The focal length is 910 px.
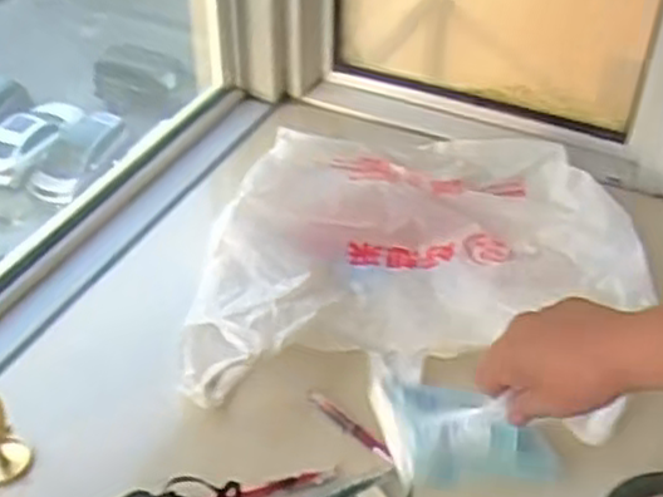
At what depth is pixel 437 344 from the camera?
807 millimetres

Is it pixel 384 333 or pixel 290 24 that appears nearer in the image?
pixel 384 333

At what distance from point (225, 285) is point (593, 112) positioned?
5.109 ft

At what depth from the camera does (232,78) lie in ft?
3.661

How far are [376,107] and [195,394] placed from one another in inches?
19.23

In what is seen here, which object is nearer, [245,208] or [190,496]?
[190,496]

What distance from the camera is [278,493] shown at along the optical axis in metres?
0.702

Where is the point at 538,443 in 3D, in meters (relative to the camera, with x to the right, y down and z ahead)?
(0.155, 0.147, 0.690)

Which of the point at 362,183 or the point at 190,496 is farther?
the point at 362,183

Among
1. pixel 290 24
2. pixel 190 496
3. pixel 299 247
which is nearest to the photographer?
pixel 190 496

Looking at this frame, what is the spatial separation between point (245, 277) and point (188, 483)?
0.237m

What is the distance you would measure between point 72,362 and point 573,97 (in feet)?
5.005

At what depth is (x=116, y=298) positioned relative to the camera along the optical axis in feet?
3.228

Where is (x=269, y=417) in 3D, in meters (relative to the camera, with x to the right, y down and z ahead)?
(-0.054, 0.146, 0.782)

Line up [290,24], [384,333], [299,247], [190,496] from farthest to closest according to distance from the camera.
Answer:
[290,24] > [299,247] > [384,333] > [190,496]

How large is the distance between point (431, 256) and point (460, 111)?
0.824ft

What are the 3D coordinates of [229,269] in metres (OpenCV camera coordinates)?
(-0.100, 0.020, 0.880)

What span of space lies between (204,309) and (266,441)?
0.152 meters

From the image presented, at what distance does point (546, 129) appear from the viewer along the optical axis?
1.032 meters

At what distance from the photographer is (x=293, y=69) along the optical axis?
1109 millimetres

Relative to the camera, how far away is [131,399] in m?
0.956

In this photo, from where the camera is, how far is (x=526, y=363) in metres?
0.582

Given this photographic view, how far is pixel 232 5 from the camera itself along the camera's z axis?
3.422 ft
